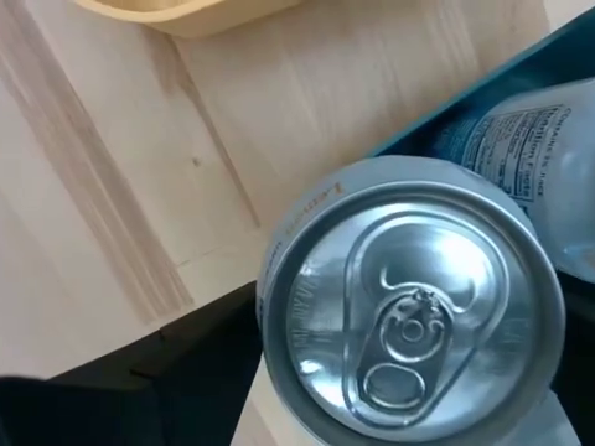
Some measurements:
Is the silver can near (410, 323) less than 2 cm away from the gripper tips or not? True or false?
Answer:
False
